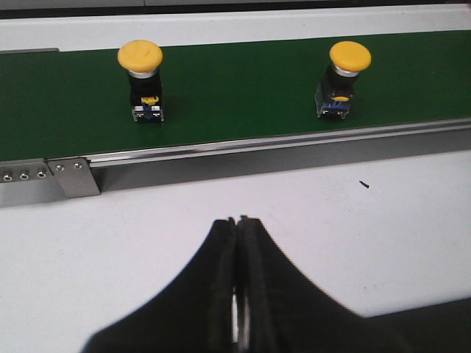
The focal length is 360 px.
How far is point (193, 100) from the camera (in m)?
0.39
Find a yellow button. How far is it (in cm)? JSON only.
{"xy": [140, 55], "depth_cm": 31.3}
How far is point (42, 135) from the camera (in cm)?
34.6
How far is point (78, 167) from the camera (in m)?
0.34
